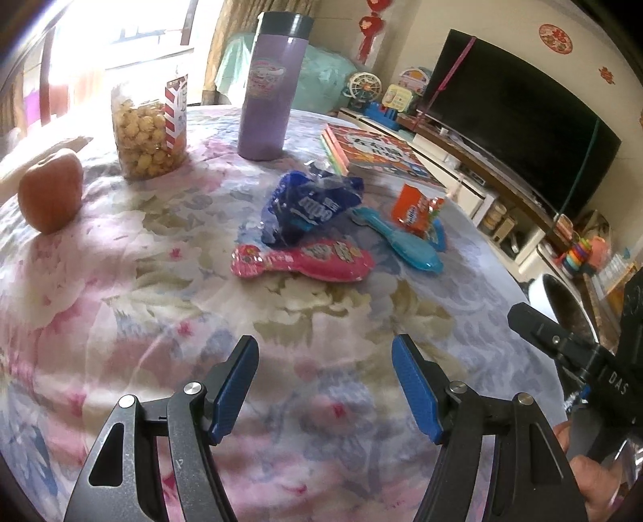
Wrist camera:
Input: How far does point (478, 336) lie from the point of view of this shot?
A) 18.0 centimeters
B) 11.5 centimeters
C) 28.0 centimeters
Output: A)
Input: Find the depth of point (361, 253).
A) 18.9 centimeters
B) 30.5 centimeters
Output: A)
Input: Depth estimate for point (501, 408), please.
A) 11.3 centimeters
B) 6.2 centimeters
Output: B)
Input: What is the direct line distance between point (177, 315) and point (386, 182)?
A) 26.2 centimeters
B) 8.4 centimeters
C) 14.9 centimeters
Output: A)
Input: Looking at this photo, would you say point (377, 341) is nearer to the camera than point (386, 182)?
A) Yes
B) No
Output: A)
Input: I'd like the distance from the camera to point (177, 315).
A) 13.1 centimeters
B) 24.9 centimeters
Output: A)
